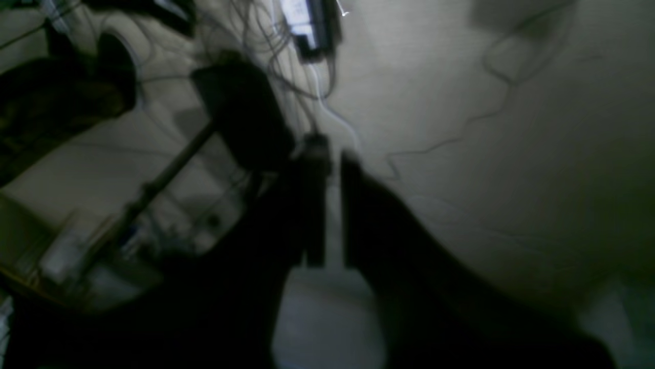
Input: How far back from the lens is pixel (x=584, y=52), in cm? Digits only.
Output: 7.1
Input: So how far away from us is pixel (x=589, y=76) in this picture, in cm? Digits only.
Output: 7.4
